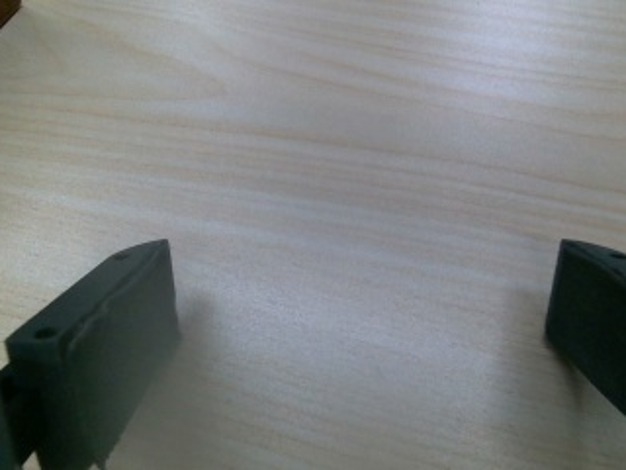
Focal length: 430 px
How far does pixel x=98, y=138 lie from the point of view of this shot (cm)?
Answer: Approximately 12.9 cm.
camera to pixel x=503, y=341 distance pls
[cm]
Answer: I'd say 9.8 cm.
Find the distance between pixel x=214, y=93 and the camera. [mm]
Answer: Roughly 136 mm.
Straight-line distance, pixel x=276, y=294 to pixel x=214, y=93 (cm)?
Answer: I'd say 7.1 cm.
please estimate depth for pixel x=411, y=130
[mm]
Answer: It's about 127 mm away.
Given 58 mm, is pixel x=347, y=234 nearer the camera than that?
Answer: no
